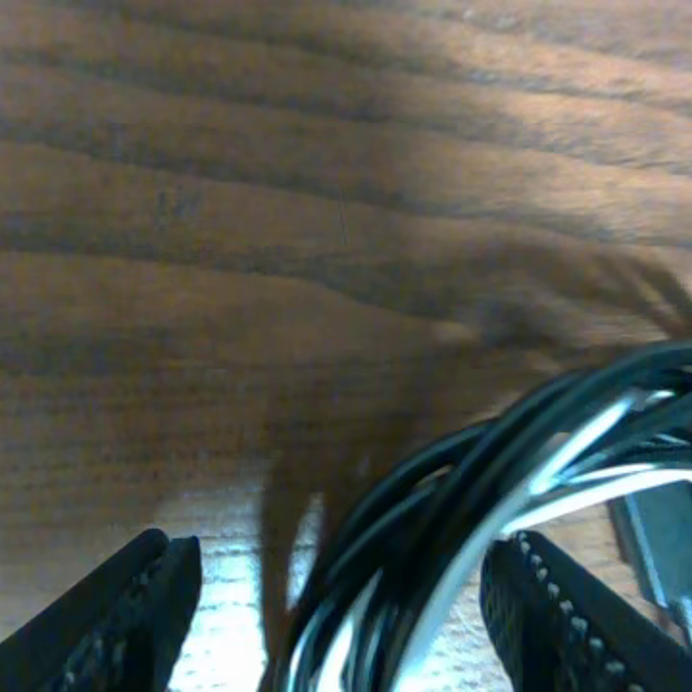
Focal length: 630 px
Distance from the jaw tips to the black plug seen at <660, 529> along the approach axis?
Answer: ~2.1 cm.
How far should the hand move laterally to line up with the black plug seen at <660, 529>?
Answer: 6.2 cm right.
